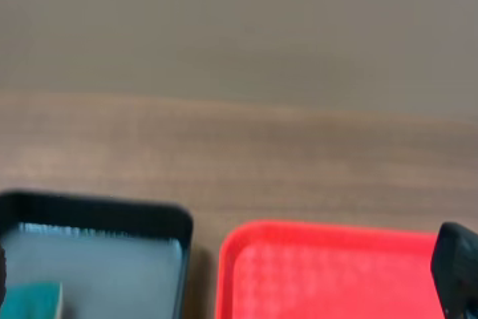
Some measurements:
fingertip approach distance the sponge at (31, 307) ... 13cm
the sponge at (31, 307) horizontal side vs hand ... left
